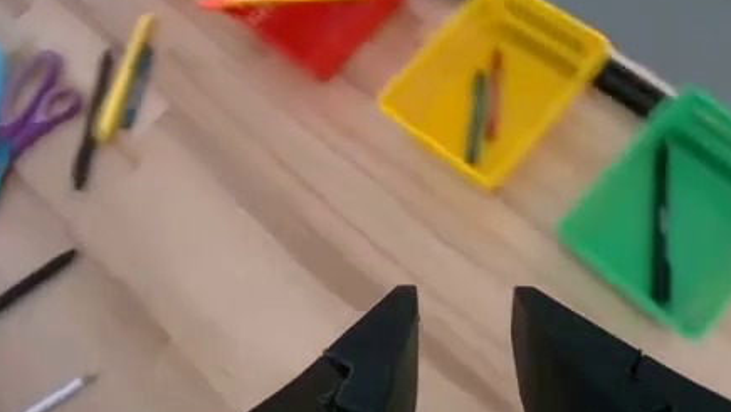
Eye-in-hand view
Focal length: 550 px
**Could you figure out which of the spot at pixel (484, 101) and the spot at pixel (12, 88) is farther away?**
spot at pixel (12, 88)

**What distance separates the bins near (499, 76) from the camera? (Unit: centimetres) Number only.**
46.6

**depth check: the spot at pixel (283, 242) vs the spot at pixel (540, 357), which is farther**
spot at pixel (283, 242)

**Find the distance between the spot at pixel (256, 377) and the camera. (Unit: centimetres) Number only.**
41.7

